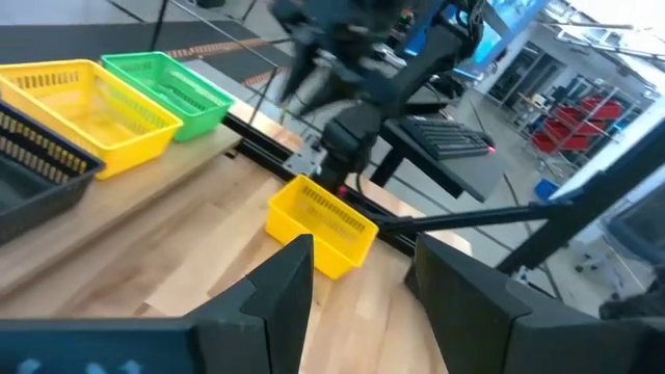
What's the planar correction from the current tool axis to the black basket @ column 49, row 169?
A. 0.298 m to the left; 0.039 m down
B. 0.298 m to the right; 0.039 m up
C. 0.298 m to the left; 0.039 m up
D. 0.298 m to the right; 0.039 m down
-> A
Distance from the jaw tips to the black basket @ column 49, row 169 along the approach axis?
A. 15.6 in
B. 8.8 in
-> B
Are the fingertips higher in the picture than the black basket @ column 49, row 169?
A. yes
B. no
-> B
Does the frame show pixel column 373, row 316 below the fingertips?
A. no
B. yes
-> B
